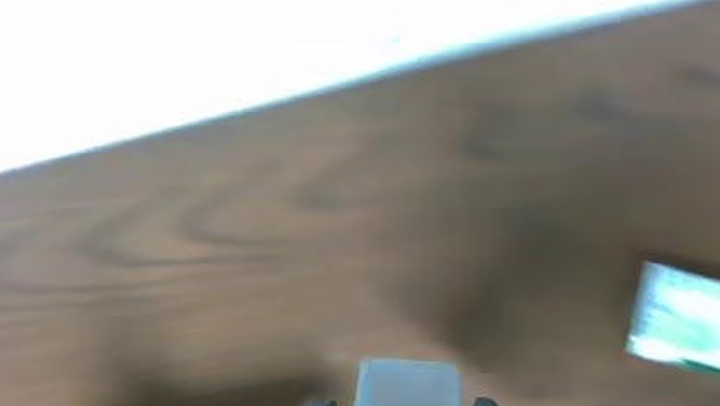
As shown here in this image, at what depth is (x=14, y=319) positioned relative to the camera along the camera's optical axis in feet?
1.557

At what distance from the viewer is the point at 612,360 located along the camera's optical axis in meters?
0.341

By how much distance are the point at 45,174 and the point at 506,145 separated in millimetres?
419

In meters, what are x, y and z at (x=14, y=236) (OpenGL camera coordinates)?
(-0.308, -0.031, -0.514)

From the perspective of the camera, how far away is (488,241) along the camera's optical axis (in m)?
0.398

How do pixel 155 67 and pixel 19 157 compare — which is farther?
pixel 19 157

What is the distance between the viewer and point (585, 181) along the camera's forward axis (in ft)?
1.307

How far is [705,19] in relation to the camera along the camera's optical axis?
1.411ft

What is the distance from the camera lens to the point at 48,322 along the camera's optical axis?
1.525 ft

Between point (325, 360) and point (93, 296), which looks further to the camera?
point (93, 296)

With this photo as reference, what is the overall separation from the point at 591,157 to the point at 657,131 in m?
0.051

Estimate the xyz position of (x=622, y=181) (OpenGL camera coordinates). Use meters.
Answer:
(0.189, 0.015, -0.391)

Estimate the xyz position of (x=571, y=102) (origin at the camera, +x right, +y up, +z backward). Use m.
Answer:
(0.165, 0.078, -0.429)

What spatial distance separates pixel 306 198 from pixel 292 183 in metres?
0.020

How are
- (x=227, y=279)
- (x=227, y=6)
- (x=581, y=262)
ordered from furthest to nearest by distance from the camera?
(x=227, y=279)
(x=227, y=6)
(x=581, y=262)

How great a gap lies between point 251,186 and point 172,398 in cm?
17.5

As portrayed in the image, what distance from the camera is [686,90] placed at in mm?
409

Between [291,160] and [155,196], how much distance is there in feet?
0.407

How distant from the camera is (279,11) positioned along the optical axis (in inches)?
16.26

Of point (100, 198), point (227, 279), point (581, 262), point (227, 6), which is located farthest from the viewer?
point (100, 198)

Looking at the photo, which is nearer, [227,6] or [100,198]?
[227,6]

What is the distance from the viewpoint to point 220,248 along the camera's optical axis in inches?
17.85

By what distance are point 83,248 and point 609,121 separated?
0.442 m
